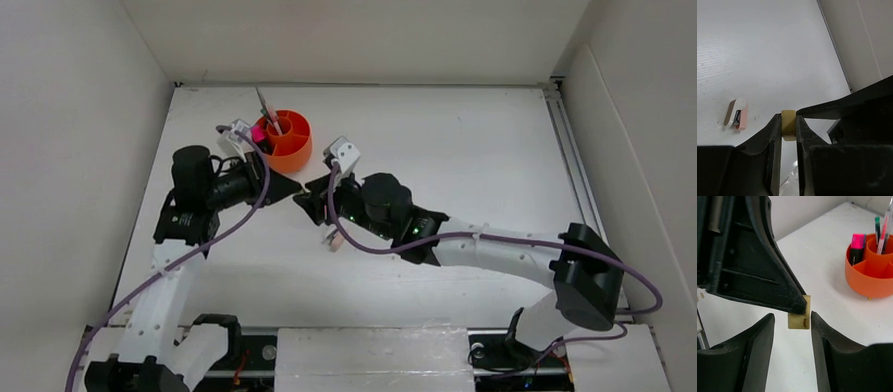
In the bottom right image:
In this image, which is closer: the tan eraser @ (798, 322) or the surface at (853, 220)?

the tan eraser @ (798, 322)

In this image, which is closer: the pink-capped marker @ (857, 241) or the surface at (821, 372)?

the surface at (821, 372)

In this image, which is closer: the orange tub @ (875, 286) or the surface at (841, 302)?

the orange tub @ (875, 286)

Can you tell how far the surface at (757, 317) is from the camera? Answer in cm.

44 cm

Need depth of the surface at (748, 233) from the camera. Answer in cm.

13 cm

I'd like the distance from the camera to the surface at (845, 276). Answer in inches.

18 in

